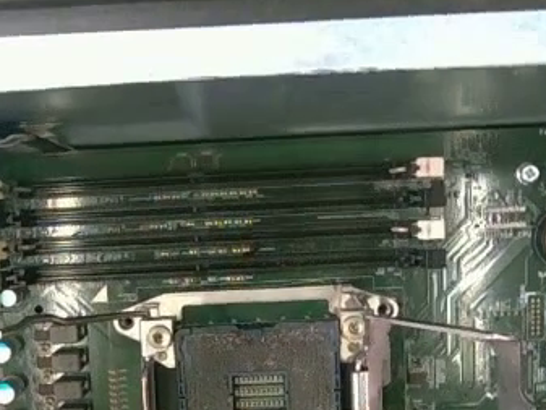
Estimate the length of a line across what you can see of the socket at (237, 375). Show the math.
Physical span ≈ 5.8 cm
Opposite edges: (179, 375), (339, 375)
Apparent span = 339 - 179 = 160 px
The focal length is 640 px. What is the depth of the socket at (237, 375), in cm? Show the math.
Distance from the camera = focal length * physical span / apparent span = 640 * 5.8 / 160 = 23.2 cm
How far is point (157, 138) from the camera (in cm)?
22.8
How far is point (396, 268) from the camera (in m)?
0.233
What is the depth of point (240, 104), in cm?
17.0
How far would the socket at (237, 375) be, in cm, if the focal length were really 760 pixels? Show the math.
Distance from the camera = focal length * physical span / apparent span = 760 * 5.8 / 160 = 27.6 cm
